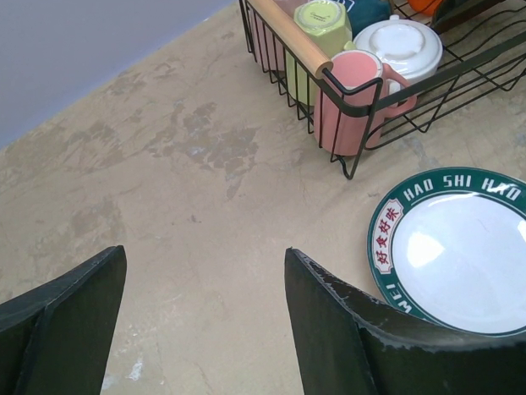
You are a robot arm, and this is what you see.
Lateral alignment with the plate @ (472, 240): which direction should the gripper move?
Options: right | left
right
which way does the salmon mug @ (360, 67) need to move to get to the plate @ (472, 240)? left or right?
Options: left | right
right
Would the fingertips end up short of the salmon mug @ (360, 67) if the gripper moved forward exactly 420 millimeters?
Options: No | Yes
No
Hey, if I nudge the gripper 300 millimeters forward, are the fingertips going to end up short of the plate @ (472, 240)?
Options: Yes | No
No
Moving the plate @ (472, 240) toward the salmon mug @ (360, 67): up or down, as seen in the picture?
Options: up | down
up
